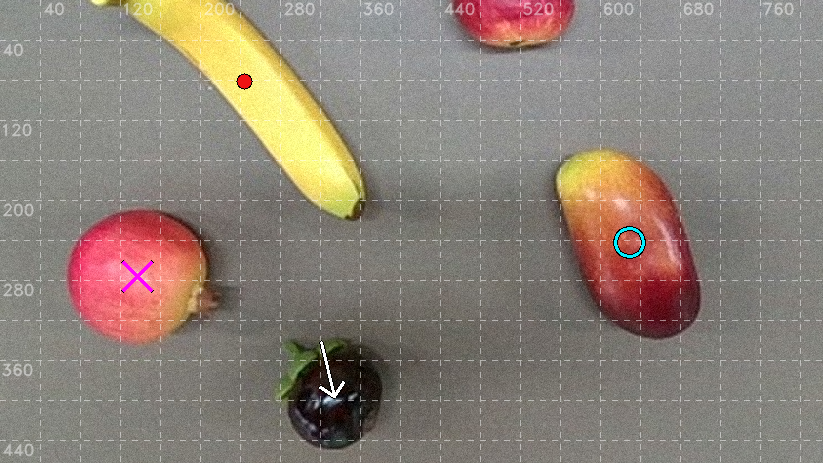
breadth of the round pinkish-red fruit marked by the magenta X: 0.081 m.
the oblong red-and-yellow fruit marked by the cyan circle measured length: 0.115 m.
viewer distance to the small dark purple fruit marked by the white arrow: 0.519 m.
